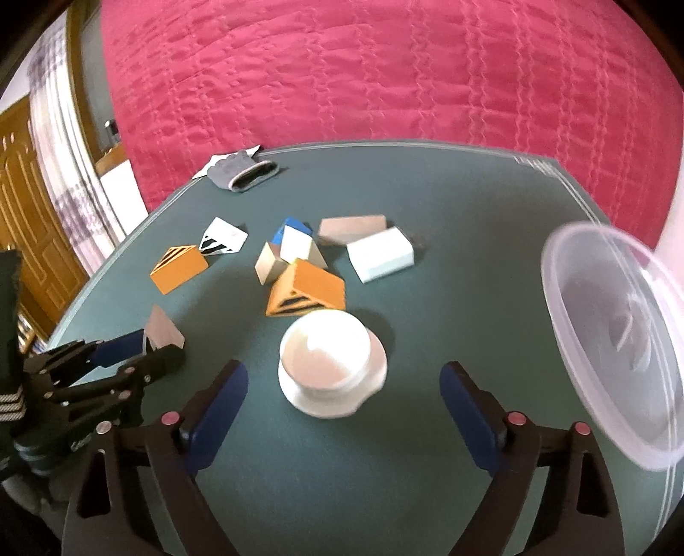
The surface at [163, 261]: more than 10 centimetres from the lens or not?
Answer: Yes.
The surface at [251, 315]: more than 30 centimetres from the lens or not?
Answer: No.
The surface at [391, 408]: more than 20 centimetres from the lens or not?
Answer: No.
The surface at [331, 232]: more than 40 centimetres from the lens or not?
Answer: No.
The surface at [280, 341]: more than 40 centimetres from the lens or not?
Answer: No.
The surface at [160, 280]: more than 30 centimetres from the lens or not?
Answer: No.
